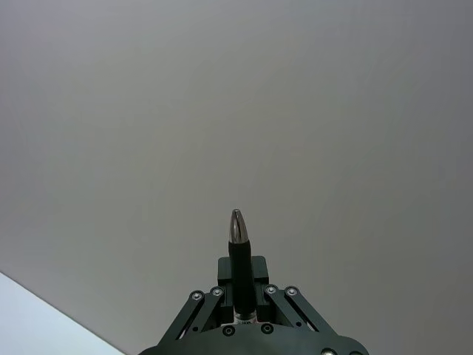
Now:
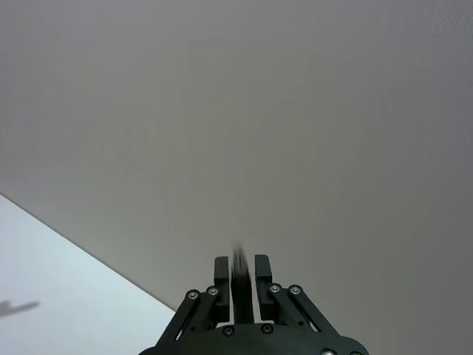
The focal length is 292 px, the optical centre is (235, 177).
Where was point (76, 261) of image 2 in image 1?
[45, 321]
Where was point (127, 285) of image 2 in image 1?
[94, 343]
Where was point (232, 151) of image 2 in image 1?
[180, 237]
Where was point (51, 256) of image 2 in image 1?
[20, 317]
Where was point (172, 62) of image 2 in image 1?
[132, 163]
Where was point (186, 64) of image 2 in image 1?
[143, 167]
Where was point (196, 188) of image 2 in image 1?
[153, 263]
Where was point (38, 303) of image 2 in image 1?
out of view
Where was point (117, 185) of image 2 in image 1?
[86, 252]
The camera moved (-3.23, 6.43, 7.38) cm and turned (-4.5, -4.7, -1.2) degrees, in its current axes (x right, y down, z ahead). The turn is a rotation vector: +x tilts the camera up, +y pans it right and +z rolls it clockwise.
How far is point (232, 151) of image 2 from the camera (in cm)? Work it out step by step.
In image 1: (180, 237)
Lens distortion: small
With the camera's turn undone = (180, 237) rotated by (4.5, 4.7, 1.2) degrees = (204, 212)
Disparity in y = 212 − 151 = 61 px
Pixels from centre = 212 − 177 = 35 px
Depth = (focal length × move down − pixels from centre × move ahead) / disparity = (292 × 6.43 − 35 × 7.38) / 61 = (1877.56 − 258.3) / 61 = 1619.26 / 61 = 26.5 cm
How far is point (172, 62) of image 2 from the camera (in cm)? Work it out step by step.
In image 1: (132, 163)
Lens distortion: small
With the camera's turn undone = (132, 163) rotated by (4.5, 4.7, 1.2) degrees = (158, 139)
Disparity in y = 139 − 62 = 77 px
Pixels from centre = 139 − 177 = -38 px
Depth = (focal length × move down − pixels from centre × move ahead) / disparity = (292 × 6.43 − (-38) × 7.38) / 77 = (1877.56 − (-280.44)) / 77 = 2158 / 77 = 28.0 cm
